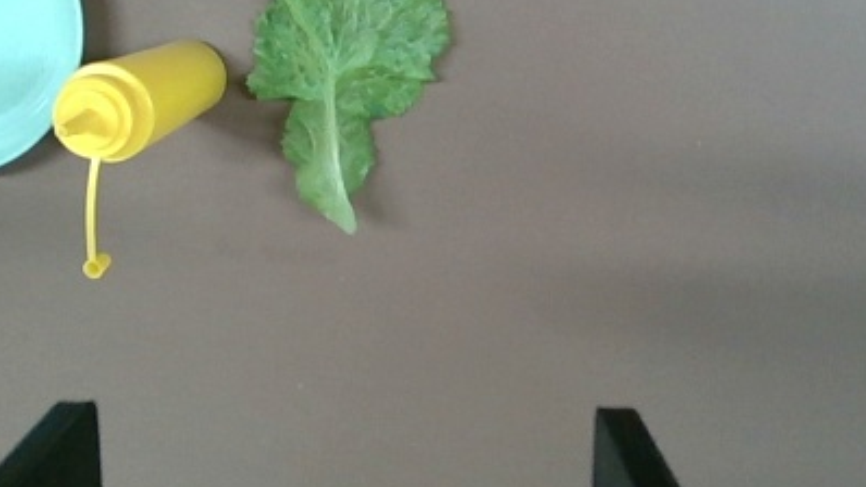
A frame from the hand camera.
- the yellow squeeze bottle @ x=116, y=105 gripper-relative location (metres): left by 0.121, then up by 0.041, then forward by 0.227
